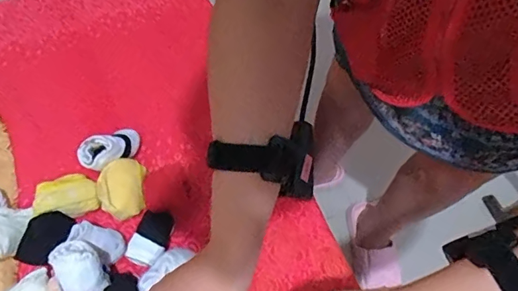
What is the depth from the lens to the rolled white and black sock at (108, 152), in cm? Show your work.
Opposite edges: (78, 160), (139, 135)
Real span across the line of sight ≈ 8.8 cm
Apparent span = √((139 − 78)² + (160 − 135)²) = 66 px
Focal length ≈ 460 px
Depth = focal length × real span ÷ apparent span = 460 × 8.8 ÷ 66 = 61.3 cm
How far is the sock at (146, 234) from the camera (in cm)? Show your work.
Opposite edges: (167, 210), (137, 264)
Real span across the line of sight ≈ 7.4 cm
Apparent span = √((167 − 137)² + (264 − 210)²) = 62 px
Depth = focal length × real span ÷ apparent span = 460 × 7.4 ÷ 62 = 54.9 cm
